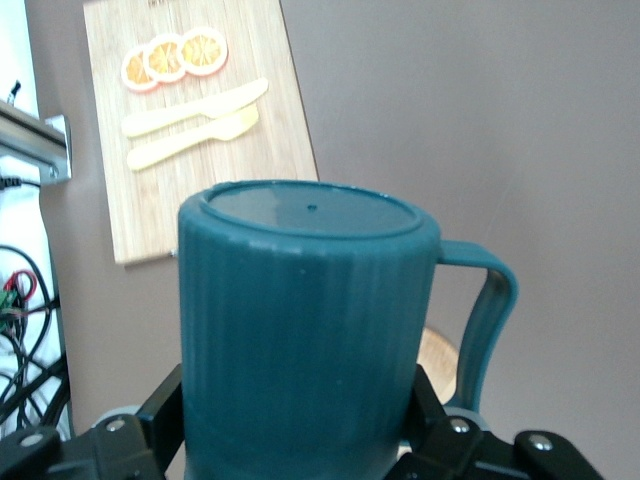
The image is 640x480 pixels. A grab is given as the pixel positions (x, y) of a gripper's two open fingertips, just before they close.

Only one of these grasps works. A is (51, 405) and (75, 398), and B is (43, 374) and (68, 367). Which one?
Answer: A

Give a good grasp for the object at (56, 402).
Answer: [[60, 375], [69, 426]]

